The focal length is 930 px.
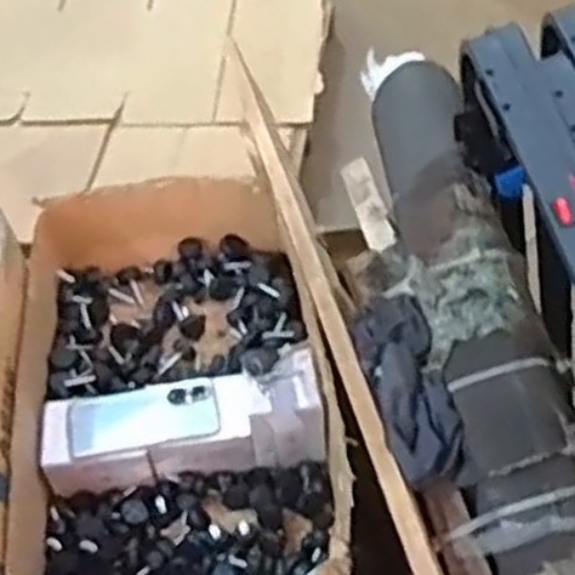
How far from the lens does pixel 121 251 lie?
48.70 inches

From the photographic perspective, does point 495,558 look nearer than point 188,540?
Yes

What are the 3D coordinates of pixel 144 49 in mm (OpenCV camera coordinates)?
(-379, -630, 2585)

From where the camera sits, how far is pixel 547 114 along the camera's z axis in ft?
2.743

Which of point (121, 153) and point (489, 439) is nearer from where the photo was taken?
point (489, 439)

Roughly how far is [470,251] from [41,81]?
183.3 cm

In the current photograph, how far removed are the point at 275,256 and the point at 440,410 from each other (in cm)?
42.3

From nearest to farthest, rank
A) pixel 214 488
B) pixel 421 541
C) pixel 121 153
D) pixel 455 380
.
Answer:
1. pixel 421 541
2. pixel 455 380
3. pixel 214 488
4. pixel 121 153

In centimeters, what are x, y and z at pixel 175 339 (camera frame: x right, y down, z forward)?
(-14.1, 6.6, 117.3)

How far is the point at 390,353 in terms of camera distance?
93.8 cm

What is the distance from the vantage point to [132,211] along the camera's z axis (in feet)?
3.967

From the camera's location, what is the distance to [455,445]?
0.863 metres

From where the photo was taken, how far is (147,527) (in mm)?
992

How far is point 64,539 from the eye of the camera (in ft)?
3.209

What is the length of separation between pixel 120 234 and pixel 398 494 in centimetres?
56.6

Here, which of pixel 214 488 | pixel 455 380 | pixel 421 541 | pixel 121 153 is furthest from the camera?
pixel 121 153

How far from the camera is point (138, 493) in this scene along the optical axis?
3.344 ft

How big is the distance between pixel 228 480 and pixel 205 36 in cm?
179.1

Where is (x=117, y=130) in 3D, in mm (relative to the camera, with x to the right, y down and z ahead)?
(-434, -396, 2451)

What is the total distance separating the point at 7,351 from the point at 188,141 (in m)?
1.527

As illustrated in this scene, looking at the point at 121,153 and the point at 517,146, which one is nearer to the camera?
the point at 517,146

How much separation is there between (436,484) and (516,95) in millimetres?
365

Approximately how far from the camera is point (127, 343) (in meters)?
1.170
